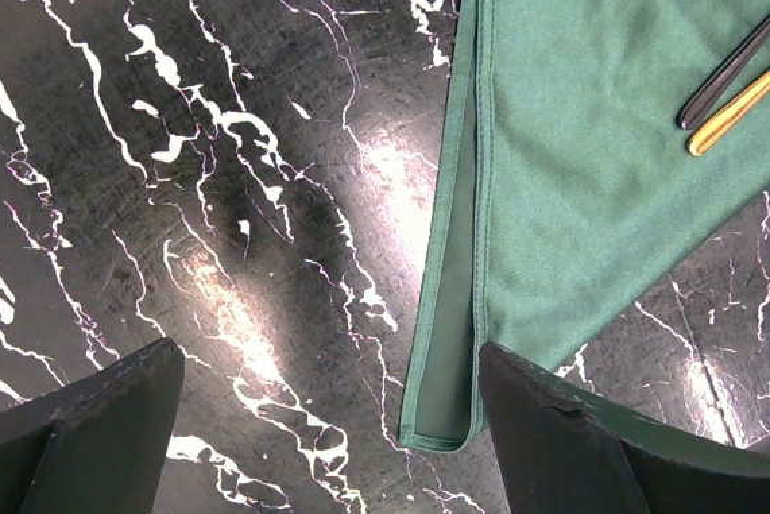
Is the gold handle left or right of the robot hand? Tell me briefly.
Right, judging by the image.
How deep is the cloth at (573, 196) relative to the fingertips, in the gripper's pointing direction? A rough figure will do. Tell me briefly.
Still 0.12 m.
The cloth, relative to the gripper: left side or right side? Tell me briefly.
Right, as far as I can tell.
